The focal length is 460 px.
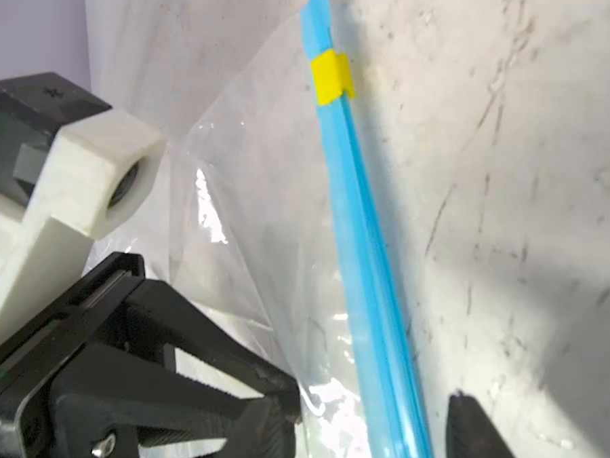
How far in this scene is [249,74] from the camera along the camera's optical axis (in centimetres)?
20.1

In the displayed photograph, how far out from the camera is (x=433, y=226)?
11.9 centimetres

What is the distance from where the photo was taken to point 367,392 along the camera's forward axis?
0.493ft

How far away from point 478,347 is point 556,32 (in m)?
0.071

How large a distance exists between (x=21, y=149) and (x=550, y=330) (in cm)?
15.2

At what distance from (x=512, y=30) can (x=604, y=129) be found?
0.028m

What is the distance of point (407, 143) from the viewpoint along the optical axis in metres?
0.122

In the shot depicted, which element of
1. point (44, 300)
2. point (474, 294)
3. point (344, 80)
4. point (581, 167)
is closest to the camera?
point (581, 167)

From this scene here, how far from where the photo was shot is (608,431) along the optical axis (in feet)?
0.290

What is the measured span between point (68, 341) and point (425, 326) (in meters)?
0.124

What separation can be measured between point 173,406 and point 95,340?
3.8cm

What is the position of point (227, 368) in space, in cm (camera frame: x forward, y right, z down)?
(19.0, -2.8, 4.9)

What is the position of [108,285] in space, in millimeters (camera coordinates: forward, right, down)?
(206, -80, 20)

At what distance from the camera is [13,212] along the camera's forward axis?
15.3 cm

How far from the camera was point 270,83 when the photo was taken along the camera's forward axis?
0.185m

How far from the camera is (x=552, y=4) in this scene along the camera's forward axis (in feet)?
0.265

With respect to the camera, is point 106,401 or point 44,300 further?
point 44,300

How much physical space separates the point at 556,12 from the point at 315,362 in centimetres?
14.2

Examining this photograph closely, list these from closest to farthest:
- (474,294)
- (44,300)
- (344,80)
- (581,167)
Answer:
(581,167) → (474,294) → (344,80) → (44,300)

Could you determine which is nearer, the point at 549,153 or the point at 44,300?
the point at 549,153

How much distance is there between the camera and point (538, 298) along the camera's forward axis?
0.096 metres

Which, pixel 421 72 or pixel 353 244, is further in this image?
pixel 353 244

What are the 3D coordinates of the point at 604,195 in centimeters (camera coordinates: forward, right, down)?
(8.0, 5.6, -0.6)
